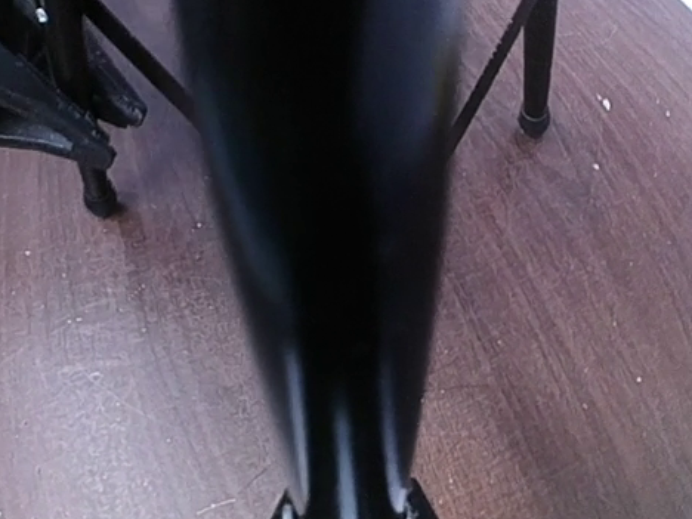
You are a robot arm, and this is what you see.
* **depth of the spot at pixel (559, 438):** 0.20 metres
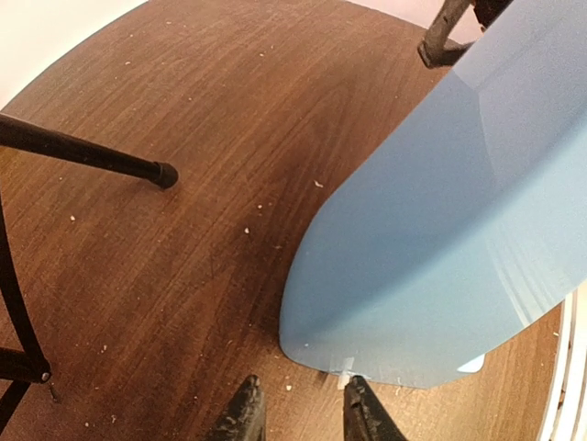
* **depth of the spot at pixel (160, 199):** 0.22 metres
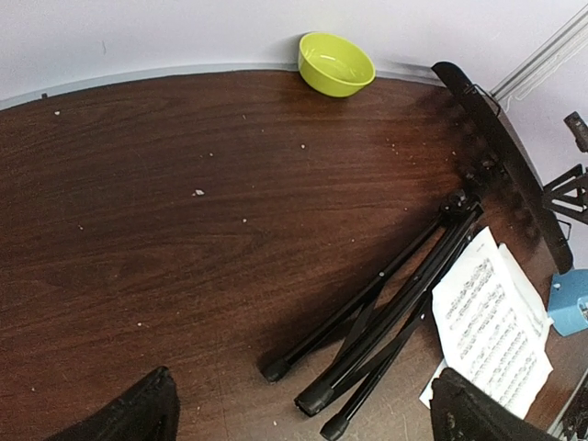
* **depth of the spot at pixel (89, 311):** 0.23 metres
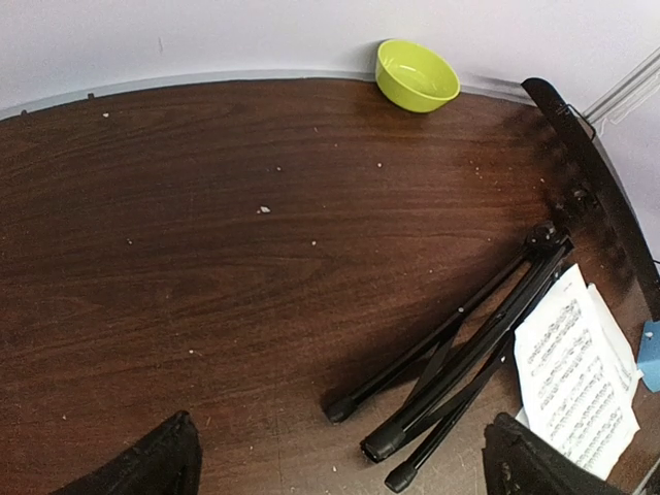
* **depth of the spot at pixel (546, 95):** 0.38 metres
